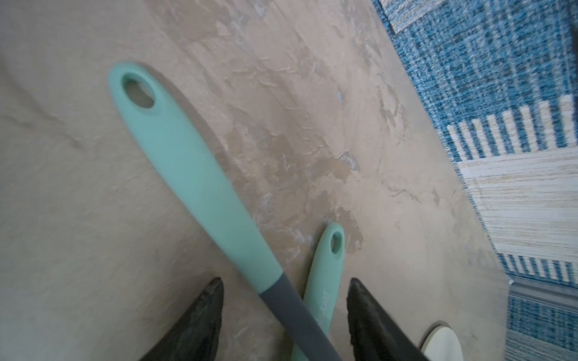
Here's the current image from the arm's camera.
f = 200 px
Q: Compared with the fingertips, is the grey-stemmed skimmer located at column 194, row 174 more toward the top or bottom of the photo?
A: top
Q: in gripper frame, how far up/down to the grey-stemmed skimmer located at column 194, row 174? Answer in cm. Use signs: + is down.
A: -5.1
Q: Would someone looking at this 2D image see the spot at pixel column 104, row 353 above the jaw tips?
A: no
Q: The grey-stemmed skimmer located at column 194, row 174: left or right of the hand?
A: left
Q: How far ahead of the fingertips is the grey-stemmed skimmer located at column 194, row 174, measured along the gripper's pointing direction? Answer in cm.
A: 1.5
